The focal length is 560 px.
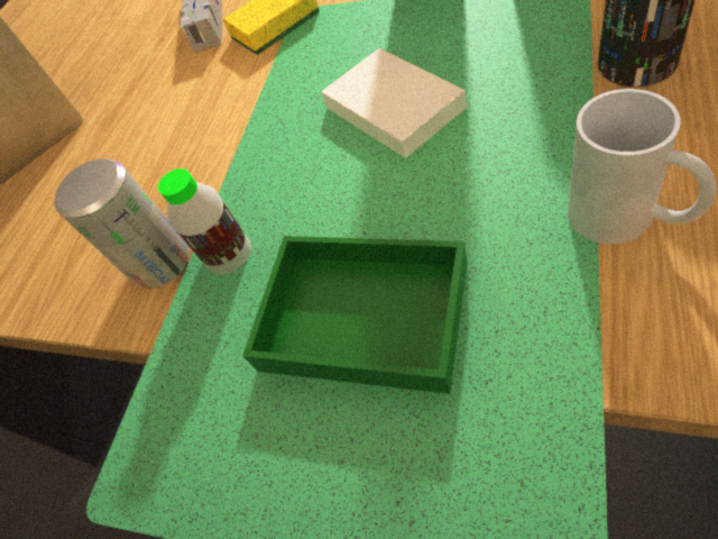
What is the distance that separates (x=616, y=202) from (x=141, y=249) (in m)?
0.402

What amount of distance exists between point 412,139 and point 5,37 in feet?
1.571

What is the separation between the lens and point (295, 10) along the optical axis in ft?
2.420

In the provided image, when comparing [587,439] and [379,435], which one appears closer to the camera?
[587,439]

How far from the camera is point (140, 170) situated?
66.6cm

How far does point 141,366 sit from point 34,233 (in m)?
0.871

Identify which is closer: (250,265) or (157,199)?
(250,265)

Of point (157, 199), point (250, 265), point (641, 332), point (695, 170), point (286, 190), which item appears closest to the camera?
point (695, 170)

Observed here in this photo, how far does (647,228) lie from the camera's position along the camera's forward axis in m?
0.460

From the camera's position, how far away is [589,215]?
1.453 ft

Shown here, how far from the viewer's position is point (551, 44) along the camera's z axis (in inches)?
24.12

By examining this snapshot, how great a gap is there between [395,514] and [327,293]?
0.635ft

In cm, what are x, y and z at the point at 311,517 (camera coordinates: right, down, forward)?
(-3.4, 17.7, 39.7)

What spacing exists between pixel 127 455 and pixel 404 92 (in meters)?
0.437

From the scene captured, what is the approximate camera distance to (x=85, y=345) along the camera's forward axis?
0.536m

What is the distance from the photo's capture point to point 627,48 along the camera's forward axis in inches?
20.29

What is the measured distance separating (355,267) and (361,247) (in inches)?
1.01

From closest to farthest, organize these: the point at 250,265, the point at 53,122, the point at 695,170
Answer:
1. the point at 695,170
2. the point at 250,265
3. the point at 53,122

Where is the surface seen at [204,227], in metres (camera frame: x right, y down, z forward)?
(-0.135, -0.037, 0.488)

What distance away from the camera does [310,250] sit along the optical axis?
51.1cm

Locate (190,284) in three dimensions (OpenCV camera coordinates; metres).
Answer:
(-0.166, 0.015, 0.546)

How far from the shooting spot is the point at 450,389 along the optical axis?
42.2cm
